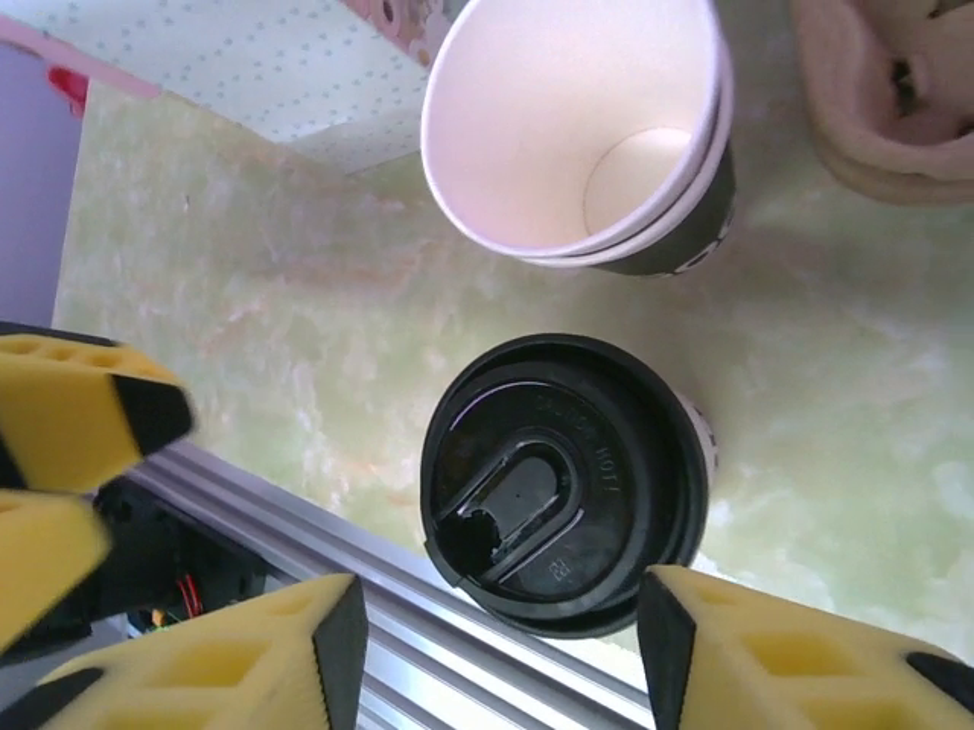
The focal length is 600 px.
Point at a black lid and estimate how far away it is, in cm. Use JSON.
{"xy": [556, 472], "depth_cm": 16.0}
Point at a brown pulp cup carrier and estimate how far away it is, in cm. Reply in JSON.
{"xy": [888, 64], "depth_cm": 19.7}
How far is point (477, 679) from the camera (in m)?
0.31
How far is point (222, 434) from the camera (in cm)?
42.3
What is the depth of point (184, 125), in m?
0.46
